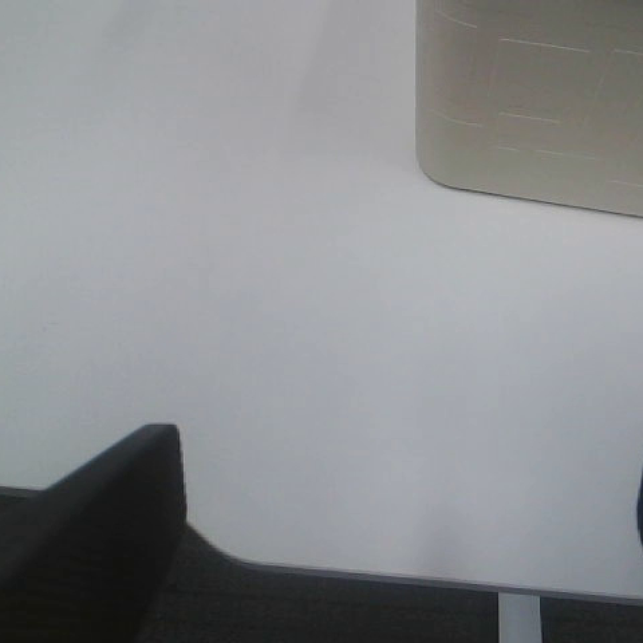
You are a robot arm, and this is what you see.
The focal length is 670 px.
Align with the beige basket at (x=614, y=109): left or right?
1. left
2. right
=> 2.
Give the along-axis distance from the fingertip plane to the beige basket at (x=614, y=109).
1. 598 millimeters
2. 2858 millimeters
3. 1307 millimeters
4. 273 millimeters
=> 4.
